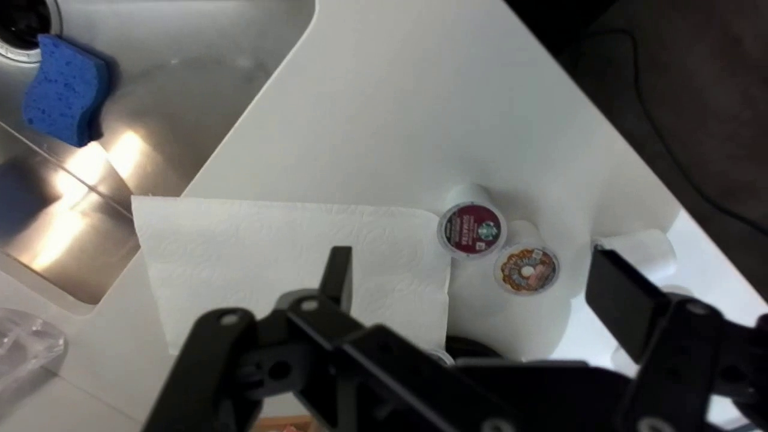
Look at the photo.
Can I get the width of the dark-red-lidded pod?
47 mm

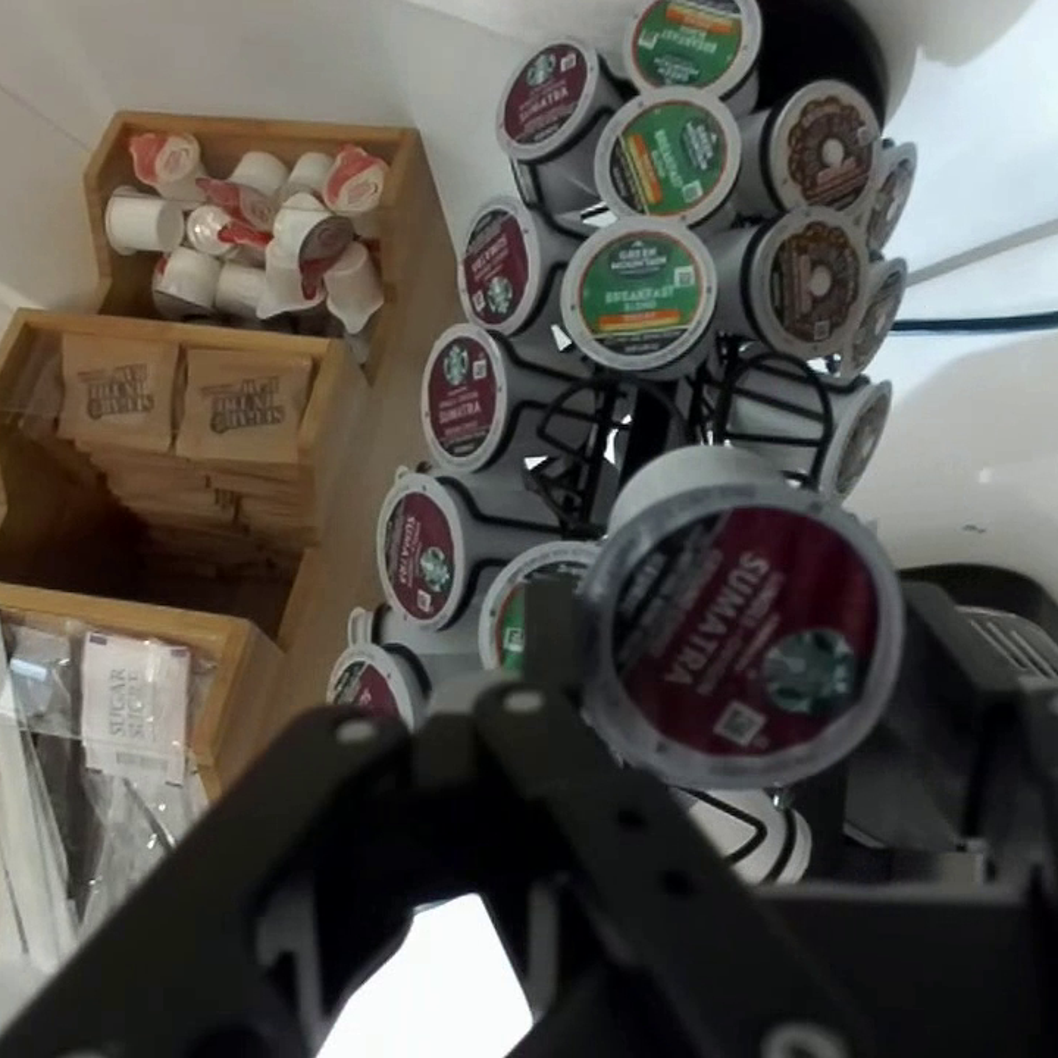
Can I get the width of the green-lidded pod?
50 mm

